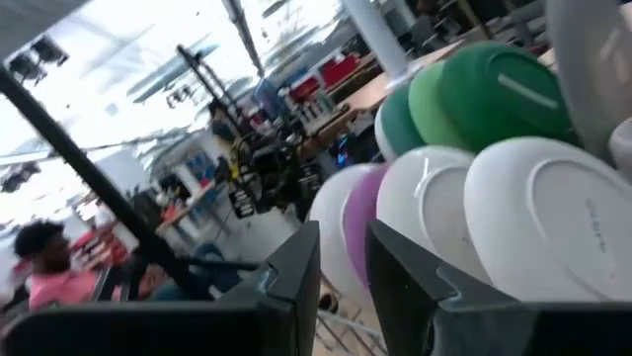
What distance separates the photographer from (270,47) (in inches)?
178.51

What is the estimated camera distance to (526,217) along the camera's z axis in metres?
0.247

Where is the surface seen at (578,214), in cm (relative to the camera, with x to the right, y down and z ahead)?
(21.5, 3.0, 25.5)

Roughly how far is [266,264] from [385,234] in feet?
0.125

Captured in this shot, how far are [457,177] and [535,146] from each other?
0.259ft

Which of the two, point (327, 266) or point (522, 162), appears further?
point (327, 266)

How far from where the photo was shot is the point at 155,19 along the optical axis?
4.012m

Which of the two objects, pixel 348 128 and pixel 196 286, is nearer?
pixel 196 286

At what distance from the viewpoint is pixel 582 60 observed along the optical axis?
381 millimetres

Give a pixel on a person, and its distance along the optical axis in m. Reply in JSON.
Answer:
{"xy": [43, 282], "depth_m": 1.636}

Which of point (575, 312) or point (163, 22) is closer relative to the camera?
point (575, 312)

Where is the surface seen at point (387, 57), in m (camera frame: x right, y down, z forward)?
(0.710, -1.104, 2.965)

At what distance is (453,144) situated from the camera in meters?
0.467

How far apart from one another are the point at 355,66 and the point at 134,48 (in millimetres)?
2855

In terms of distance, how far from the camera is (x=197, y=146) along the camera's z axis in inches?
181.77

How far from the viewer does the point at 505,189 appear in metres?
0.258

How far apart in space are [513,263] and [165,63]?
4923mm

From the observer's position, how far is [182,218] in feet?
12.398
